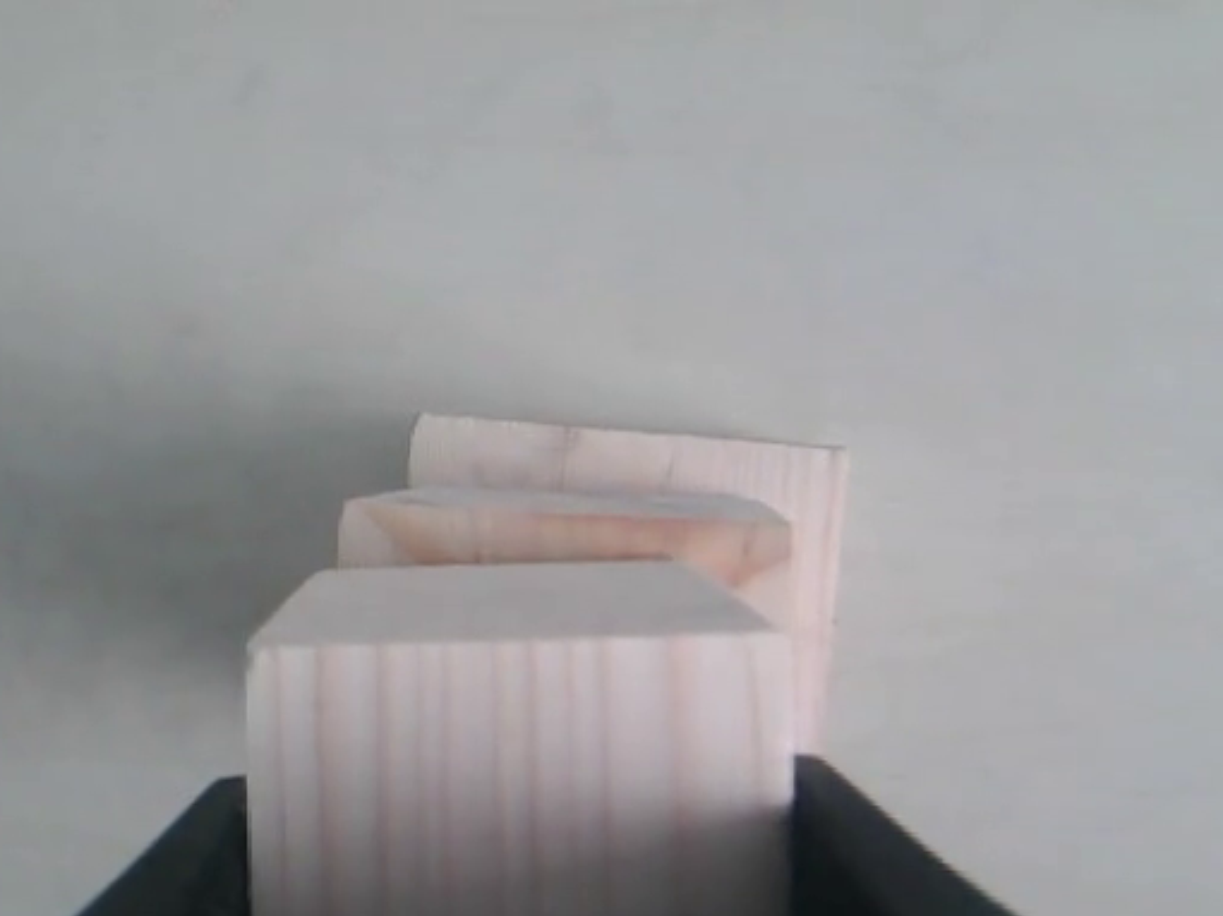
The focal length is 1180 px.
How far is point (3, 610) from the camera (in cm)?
32.5
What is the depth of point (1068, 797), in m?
0.281
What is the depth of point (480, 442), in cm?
21.9
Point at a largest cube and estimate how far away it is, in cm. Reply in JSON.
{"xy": [519, 773], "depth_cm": 10.3}
